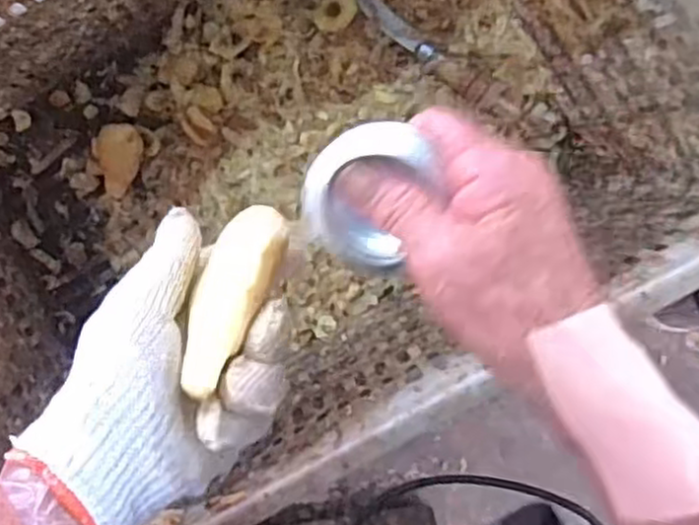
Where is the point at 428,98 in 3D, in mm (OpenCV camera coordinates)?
(61, -144, 640)

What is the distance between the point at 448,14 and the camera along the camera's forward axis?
631mm

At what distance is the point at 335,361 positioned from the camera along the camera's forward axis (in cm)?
57.3

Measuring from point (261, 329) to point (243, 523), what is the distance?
15.4cm

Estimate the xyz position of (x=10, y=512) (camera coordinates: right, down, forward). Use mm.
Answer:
(-134, 97, 280)

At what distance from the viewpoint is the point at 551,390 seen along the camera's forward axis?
278 mm

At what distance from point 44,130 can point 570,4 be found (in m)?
0.449

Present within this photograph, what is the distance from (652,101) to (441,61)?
0.547 ft

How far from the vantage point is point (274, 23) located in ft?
2.063

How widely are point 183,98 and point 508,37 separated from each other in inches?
10.89

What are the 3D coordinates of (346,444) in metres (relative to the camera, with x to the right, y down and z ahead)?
(-0.007, 0.099, 0.434)

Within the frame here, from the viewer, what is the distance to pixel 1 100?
569 mm

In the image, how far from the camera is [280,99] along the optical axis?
0.631 metres

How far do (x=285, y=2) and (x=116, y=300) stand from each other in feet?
1.361

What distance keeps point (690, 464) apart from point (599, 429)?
0.094ft

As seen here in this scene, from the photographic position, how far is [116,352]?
11.77 inches

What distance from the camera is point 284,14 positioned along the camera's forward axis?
2.100 ft

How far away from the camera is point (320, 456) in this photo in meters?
0.436
